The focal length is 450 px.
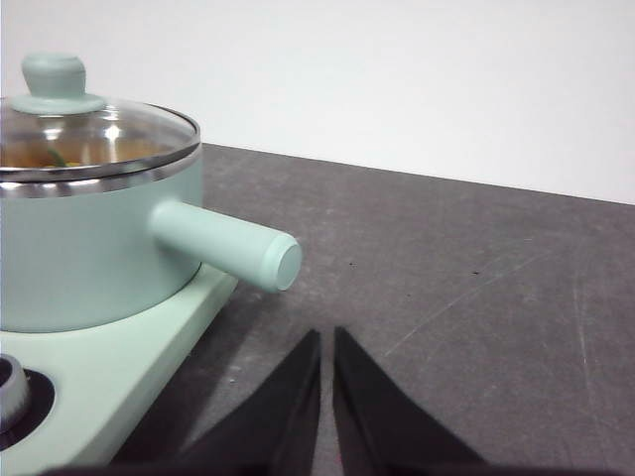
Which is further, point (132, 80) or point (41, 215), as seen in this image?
point (132, 80)

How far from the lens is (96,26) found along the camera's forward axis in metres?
0.729

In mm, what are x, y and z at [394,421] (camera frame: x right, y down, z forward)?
(12, 32, 76)

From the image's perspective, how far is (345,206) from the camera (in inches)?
22.90

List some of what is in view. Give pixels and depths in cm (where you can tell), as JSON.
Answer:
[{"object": "pumpkin", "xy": [45, 154]}, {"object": "steamer", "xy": [79, 248], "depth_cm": 23.0}]

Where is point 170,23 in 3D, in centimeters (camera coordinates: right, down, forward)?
(-24.4, -33.5, 70.6)

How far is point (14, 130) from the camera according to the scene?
0.235 m

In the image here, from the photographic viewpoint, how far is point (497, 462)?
0.263m

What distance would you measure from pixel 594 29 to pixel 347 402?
2.288ft

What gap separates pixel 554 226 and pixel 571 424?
351 mm

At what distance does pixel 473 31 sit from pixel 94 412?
646 millimetres

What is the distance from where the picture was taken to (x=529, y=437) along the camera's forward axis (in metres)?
0.280

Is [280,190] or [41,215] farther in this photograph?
[280,190]

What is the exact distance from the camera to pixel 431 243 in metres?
0.511

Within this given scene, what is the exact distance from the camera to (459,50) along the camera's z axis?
2.117ft

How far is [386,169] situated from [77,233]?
573 millimetres

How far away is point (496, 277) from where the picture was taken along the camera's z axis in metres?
0.453

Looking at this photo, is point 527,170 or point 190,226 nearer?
point 190,226
